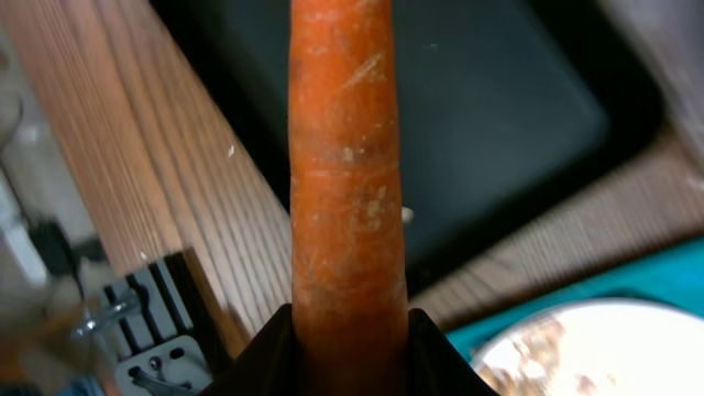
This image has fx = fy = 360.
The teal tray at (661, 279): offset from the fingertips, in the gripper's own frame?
Right by 17.2 centimetres; down by 5.5 centimetres; forward by 8.6 centimetres

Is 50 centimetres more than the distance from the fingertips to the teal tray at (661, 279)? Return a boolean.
True

